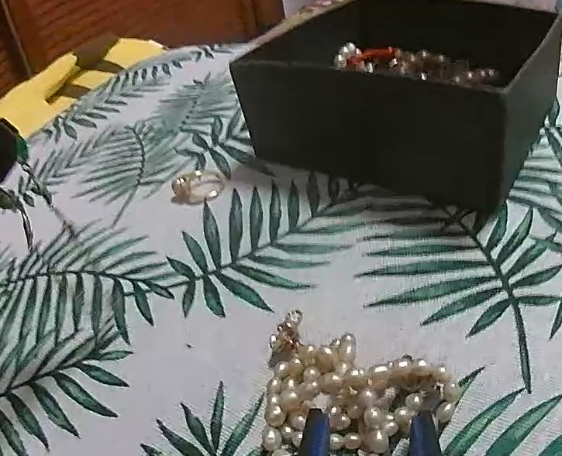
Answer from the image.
the spot at (528,21) distance from lens (centimeters): 22.3
estimated 3D distance, the spot at (156,274) to the spot at (318,32) (centimeters): 16.1
depth of the spot at (318,32) (centimeters): 25.9
the spot at (160,78) distance to camera (centimeters): 40.7
